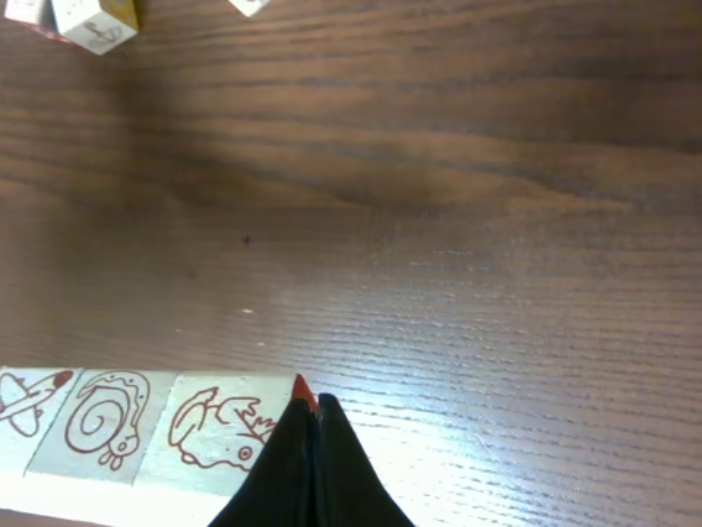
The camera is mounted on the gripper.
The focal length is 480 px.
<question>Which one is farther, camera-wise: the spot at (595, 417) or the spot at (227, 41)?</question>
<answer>the spot at (227, 41)</answer>
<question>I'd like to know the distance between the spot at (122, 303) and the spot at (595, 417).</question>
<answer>approximately 9.2 inches</answer>
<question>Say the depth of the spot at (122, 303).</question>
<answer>approximately 10.1 inches</answer>
